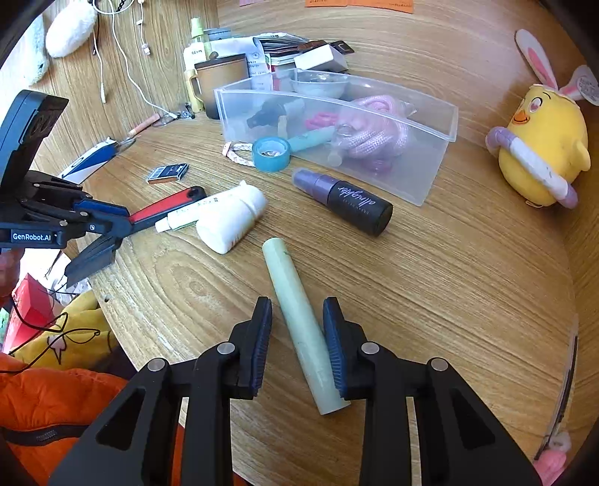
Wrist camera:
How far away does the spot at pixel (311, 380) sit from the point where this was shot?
Roughly 3.7 inches.
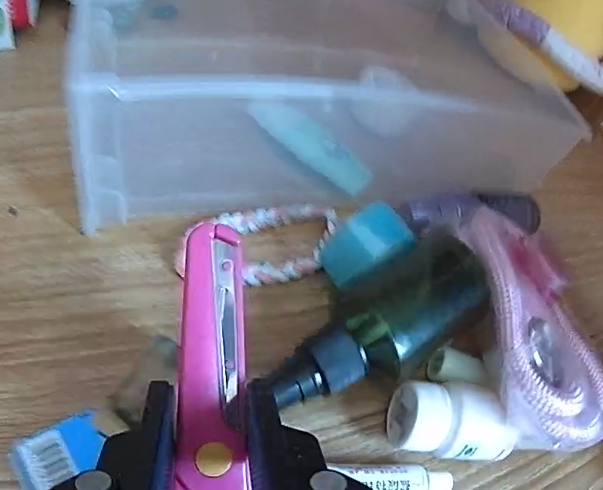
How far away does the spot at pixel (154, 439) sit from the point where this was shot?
Roughly 3.4 inches.
